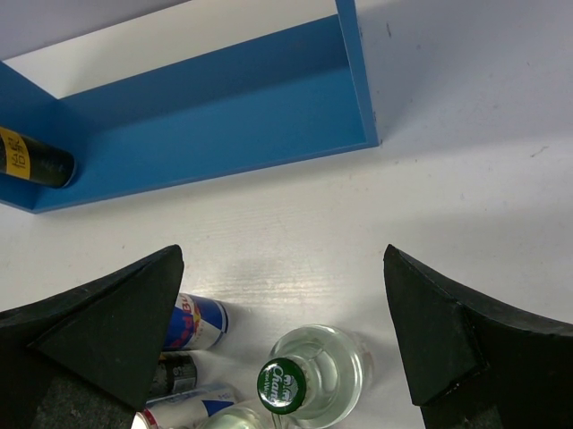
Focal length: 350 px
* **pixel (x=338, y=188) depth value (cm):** 38.7
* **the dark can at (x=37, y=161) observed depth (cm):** 45.2
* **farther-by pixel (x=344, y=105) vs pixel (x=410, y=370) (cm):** 29.7
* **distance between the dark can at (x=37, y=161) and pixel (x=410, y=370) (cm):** 51.6
